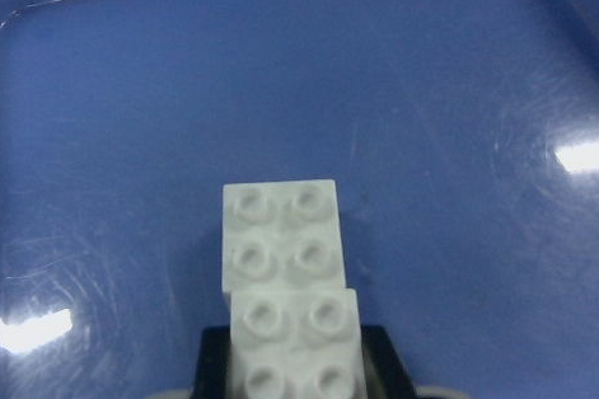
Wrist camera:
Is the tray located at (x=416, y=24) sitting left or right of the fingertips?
right
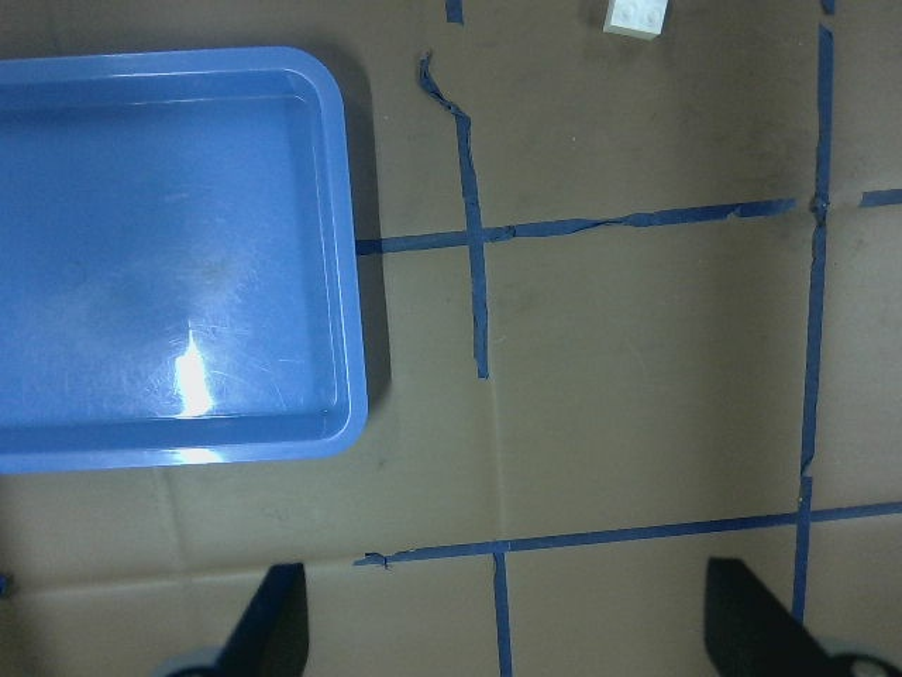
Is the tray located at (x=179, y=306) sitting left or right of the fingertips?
left
